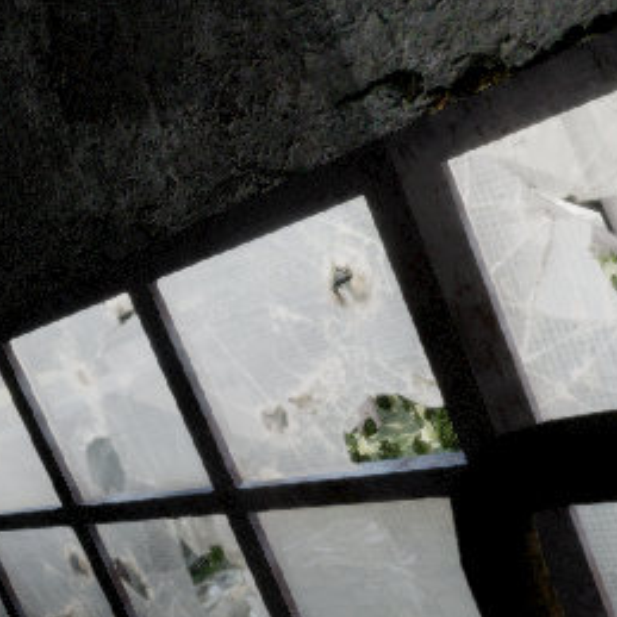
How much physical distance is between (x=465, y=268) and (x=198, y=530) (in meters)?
11.7

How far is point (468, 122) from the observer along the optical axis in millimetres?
2475

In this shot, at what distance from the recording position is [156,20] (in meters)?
2.88

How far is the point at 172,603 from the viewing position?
11916mm

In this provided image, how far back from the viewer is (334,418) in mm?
17870

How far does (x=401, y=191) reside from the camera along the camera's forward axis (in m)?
2.65

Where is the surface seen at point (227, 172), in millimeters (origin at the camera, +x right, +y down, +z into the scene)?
(-326, -512, 2939)

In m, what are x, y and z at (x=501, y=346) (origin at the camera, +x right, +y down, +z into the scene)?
(0.63, 0.14, 2.65)

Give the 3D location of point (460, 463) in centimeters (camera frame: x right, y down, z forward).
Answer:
(55, 58, 289)

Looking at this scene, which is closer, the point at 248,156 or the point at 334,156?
the point at 334,156

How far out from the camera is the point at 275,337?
73.1ft

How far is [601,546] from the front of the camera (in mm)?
9455

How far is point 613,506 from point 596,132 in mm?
4838

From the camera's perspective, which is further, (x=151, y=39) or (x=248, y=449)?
(x=248, y=449)

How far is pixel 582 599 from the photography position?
280cm

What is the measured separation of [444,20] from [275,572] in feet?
8.26

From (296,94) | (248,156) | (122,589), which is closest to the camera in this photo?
(296,94)

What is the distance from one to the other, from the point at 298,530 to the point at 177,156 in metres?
11.0

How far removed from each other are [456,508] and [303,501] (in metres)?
2.18

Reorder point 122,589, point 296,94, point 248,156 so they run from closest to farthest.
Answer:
point 296,94
point 248,156
point 122,589

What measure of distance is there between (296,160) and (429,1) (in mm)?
676

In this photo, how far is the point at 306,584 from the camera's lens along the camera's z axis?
9.01 meters
